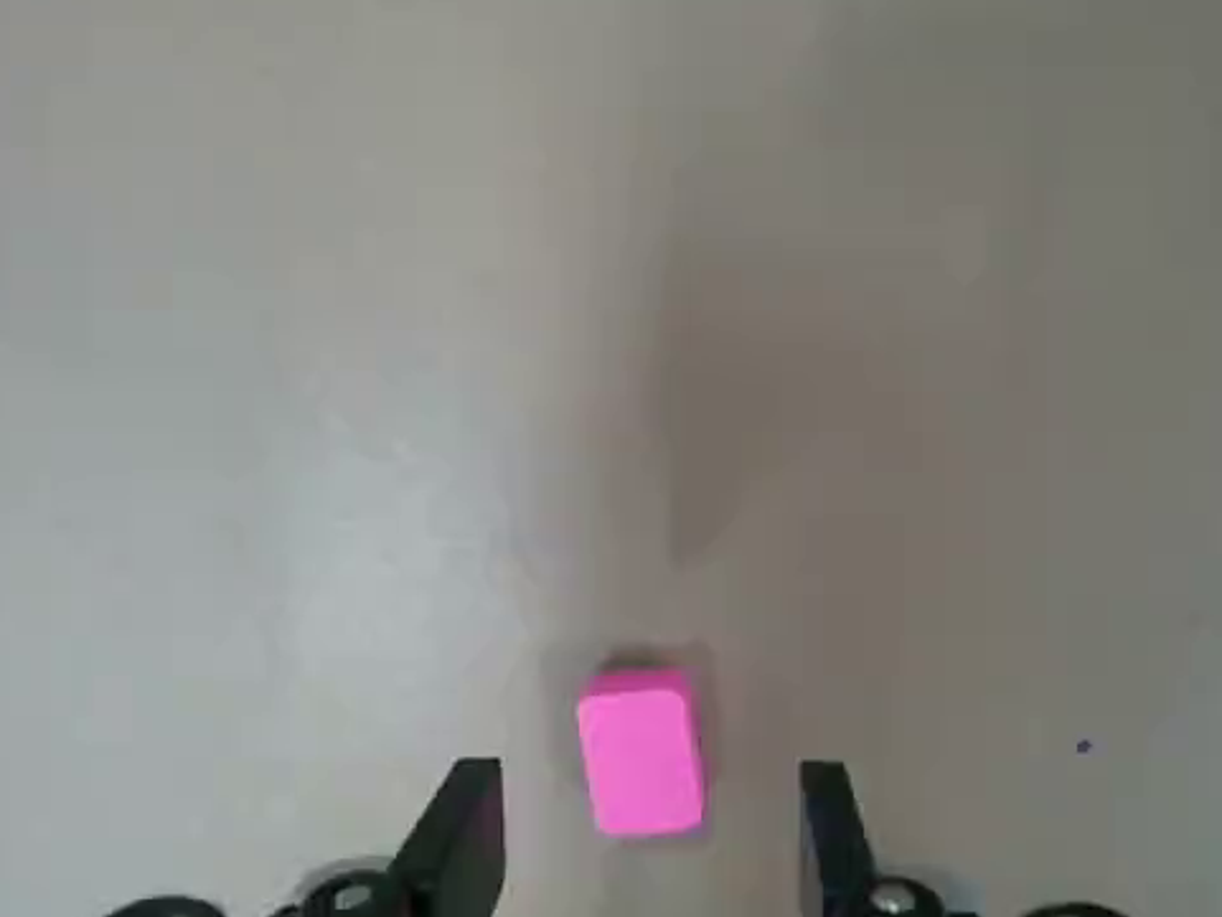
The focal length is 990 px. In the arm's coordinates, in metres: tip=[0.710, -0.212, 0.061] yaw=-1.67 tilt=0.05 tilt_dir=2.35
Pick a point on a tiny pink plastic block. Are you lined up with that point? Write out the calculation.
Tiny pink plastic block: at (636, 715)
Where the gripper would land: (677, 691)
Offset right in the image ≈ -0.009 m
Offset up in the image ≈ -0.005 m
Image right, in the arm's axes = (cos(yaw), sin(yaw)) = (cos(-1.67), sin(-1.67)) = (-0.099, -0.995)
Image up, in the arm's axes = (-sin(yaw), cos(yaw)) = (0.995, -0.099)
Move = offset right × image right + offset up × image up = -0.009 × (-0.099, -0.995) + (-0.005) × (0.995, -0.099) = (-0.004, 0.009) m
Target = tip + move = (0.710, -0.212) + (-0.004, 0.009) = (0.706, -0.203) m
Distance to move = √((-0.004)² + 0.009²) = 0.010 m
Lined up (within 0.02 m)? 0.010 < 0.02, so yes
